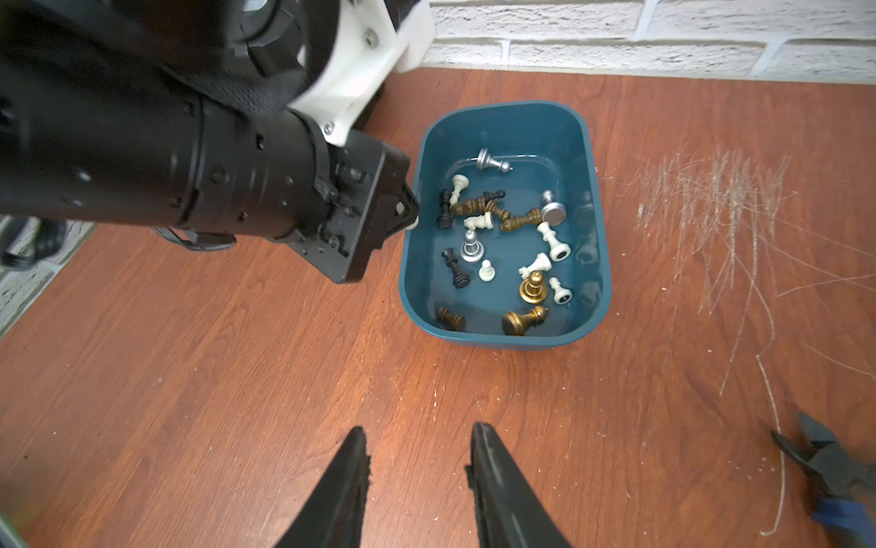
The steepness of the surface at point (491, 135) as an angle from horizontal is 83°.
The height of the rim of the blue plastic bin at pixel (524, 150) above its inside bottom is 6.2 centimeters.
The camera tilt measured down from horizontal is 61°.
